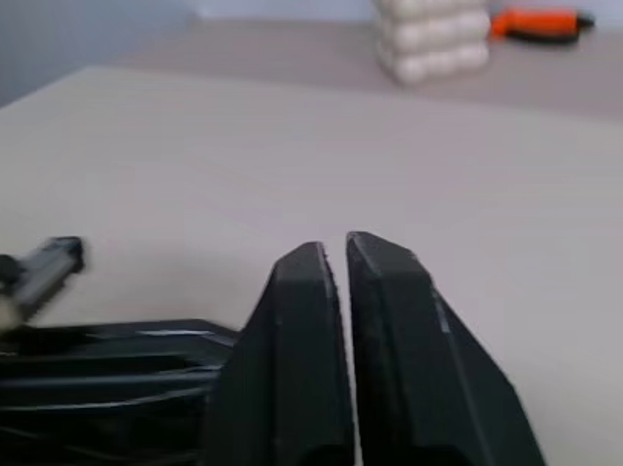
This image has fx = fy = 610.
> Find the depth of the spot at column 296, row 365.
2.5 in
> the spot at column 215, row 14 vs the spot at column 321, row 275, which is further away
the spot at column 215, row 14
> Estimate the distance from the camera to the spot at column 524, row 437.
2.5 in
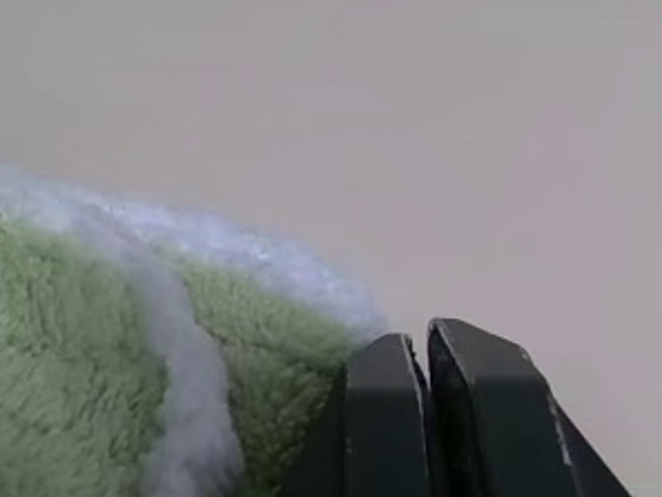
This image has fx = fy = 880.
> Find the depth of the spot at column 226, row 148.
5.3 in
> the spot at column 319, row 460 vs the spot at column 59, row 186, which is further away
the spot at column 59, row 186
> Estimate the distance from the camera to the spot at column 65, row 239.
3.8 in
